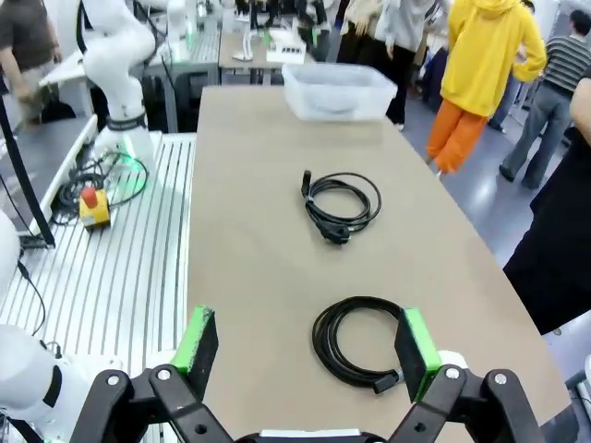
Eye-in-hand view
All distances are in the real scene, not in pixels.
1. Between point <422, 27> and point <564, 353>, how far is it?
The distance from point <564, 353> to point <422, 27> is 2138 mm.
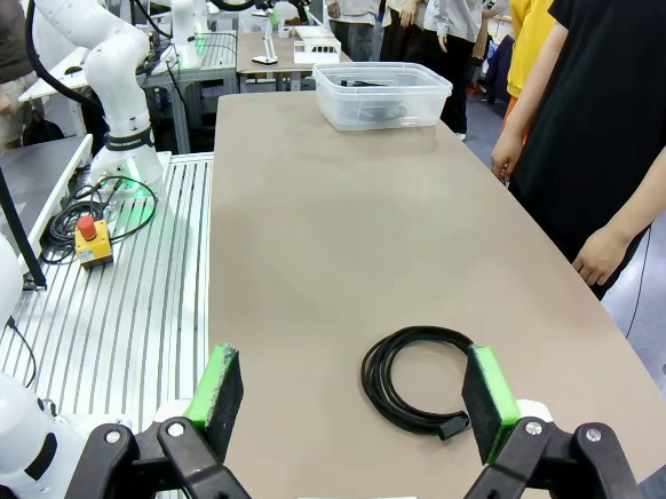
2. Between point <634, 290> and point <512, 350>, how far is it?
The distance from point <512, 350> to point <634, 290> is 1990 mm.
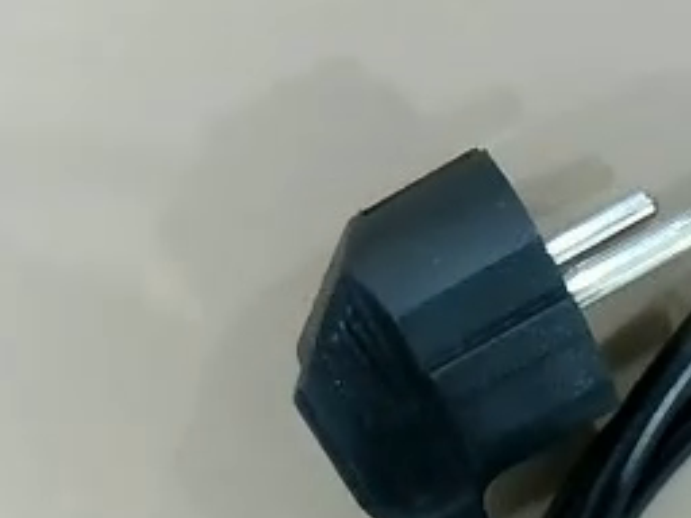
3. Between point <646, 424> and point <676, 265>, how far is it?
The distance from point <676, 265> to point <646, 424> is 23 mm.
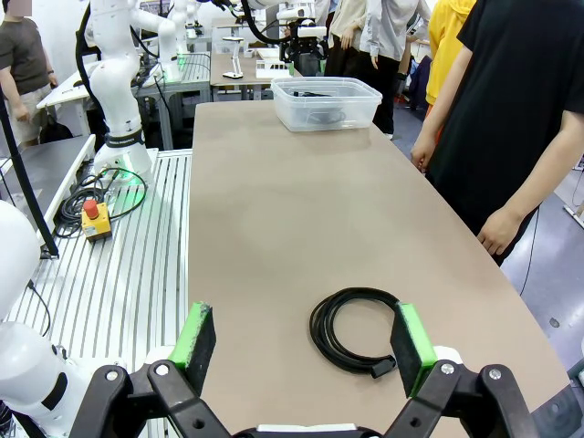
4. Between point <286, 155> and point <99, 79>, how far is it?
The distance from point <99, 79> to point <286, 155> is 580 mm.
